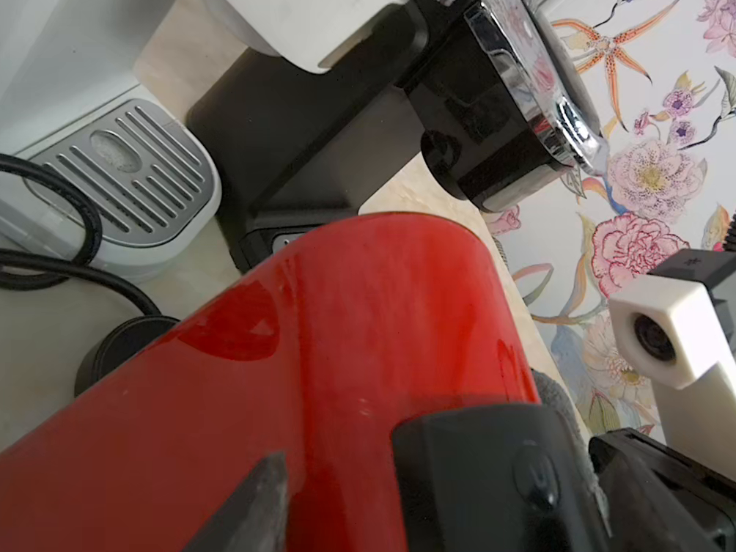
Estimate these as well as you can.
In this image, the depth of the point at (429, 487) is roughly 93 millimeters.
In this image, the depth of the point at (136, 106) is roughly 320 millimeters.
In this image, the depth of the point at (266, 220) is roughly 349 millimeters.
